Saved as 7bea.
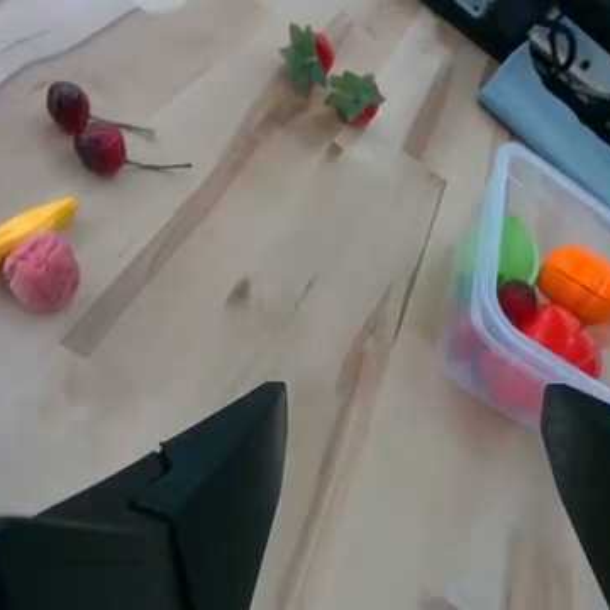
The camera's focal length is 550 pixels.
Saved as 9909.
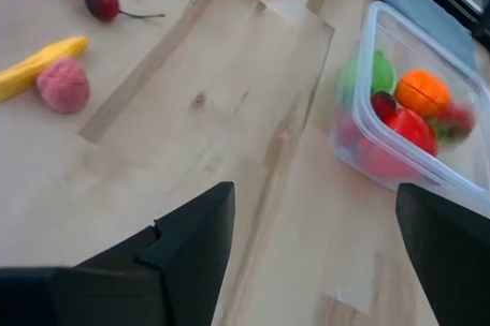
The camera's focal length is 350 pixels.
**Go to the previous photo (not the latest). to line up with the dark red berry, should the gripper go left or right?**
Left

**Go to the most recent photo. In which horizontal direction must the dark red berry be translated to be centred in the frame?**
Left

